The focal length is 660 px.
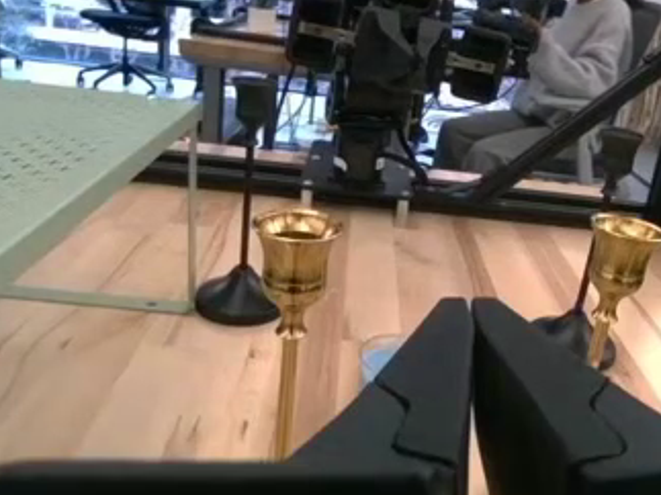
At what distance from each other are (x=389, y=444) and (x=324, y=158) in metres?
0.726

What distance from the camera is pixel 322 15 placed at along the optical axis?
0.547 meters

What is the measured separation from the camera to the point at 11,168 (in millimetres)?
290

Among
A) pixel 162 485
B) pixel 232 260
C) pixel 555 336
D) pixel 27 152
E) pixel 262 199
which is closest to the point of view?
pixel 162 485

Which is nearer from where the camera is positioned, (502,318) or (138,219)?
(502,318)

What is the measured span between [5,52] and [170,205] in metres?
3.339

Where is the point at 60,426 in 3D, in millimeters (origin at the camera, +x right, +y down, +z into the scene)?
(-143, 95, 378)

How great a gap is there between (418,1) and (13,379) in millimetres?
412

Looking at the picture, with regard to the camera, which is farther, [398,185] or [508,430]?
[398,185]

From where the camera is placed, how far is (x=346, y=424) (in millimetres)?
66

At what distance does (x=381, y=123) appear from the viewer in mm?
714

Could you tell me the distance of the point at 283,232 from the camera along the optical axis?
0.244 meters

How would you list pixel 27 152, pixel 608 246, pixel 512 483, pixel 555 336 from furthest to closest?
pixel 555 336 → pixel 27 152 → pixel 608 246 → pixel 512 483

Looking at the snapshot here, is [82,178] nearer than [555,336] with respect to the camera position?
Yes

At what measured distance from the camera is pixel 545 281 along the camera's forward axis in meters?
0.609

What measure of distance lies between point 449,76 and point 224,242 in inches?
10.06

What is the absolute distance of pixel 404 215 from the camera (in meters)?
0.728

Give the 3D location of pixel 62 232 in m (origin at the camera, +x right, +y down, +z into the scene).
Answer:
(-0.098, -0.006, 0.257)

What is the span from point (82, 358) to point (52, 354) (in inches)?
0.78

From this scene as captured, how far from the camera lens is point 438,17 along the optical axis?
1.837 feet

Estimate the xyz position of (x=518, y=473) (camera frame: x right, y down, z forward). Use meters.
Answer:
(0.022, 0.026, 0.075)

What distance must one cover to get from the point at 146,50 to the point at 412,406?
12.071 feet

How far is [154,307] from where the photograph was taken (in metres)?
0.506
